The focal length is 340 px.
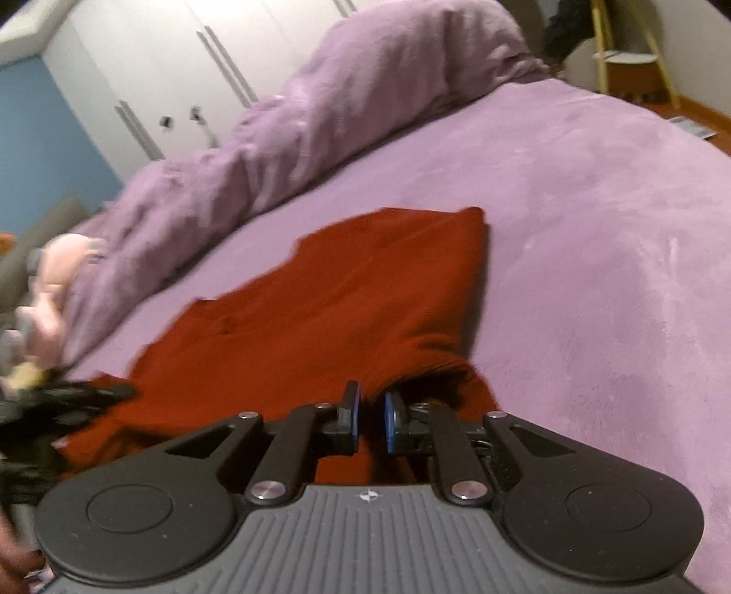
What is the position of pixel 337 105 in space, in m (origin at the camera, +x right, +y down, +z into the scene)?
(-0.049, -0.318, 0.460)

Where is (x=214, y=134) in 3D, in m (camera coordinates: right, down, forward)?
(-1.003, -1.141, 1.835)

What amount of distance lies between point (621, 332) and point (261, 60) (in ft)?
7.20

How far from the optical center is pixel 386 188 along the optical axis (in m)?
0.37

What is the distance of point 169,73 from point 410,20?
206.1 cm

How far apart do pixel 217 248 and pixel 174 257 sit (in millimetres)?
110

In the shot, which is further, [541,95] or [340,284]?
[541,95]

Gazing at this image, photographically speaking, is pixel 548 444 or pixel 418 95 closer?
pixel 548 444

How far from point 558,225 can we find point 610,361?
0.378ft

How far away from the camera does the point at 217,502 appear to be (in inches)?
1.95

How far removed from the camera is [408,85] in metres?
0.45

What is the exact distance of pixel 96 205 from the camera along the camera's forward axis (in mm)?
1747

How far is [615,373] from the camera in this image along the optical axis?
120mm

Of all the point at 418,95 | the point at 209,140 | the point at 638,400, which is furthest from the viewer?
the point at 209,140

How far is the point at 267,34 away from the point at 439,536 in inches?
88.15

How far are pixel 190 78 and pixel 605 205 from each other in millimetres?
2345

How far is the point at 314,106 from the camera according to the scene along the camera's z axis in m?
0.47

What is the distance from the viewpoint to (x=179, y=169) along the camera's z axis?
30.52 inches

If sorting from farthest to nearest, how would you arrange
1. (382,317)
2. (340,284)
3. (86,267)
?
1. (86,267)
2. (340,284)
3. (382,317)

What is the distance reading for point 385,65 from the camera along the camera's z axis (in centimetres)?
42.2

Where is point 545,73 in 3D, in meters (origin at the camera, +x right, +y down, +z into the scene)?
(0.328, -0.442, 0.458)

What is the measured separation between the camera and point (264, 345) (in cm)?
24.1

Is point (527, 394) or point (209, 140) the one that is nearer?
point (527, 394)
